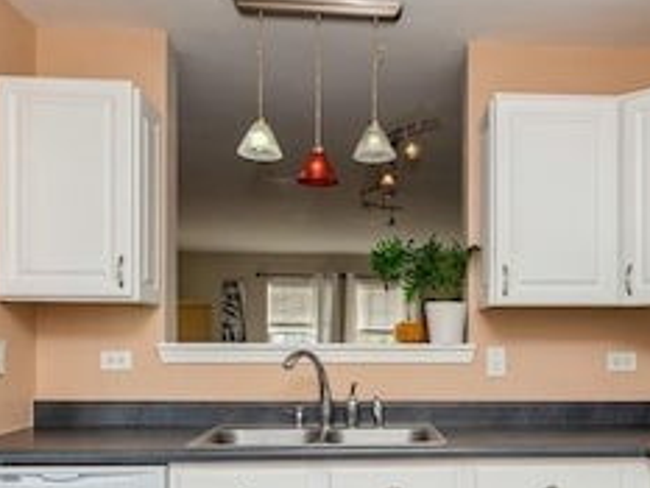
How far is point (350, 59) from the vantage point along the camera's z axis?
3.29 meters

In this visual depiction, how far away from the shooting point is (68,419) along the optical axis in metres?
2.93

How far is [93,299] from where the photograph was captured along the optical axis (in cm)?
269

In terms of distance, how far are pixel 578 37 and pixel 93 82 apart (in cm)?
175

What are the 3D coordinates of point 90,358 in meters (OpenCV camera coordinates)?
(-0.86, 0.45, 2.99)

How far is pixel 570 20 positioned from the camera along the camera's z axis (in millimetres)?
2830

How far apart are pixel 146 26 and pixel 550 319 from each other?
1867mm

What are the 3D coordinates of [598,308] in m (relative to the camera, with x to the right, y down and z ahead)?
(1.07, 0.26, 2.86)

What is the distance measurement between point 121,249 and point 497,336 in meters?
1.41

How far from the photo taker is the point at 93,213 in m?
2.69

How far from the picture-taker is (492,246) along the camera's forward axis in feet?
8.94

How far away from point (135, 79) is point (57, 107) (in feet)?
1.42

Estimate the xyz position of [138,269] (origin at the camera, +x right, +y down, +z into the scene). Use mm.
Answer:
(-613, 107, 2709)

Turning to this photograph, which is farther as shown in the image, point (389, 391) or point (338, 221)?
point (338, 221)

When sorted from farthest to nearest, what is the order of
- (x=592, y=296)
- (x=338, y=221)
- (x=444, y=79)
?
(x=338, y=221), (x=444, y=79), (x=592, y=296)

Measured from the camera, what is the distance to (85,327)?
3.00 meters

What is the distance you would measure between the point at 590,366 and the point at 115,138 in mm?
1914

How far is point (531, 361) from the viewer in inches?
115

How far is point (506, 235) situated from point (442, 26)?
809 mm

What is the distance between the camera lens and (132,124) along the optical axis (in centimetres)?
272

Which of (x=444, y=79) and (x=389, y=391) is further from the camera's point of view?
(x=444, y=79)

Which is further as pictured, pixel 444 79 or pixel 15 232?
pixel 444 79

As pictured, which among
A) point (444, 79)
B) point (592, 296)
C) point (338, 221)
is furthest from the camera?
point (338, 221)
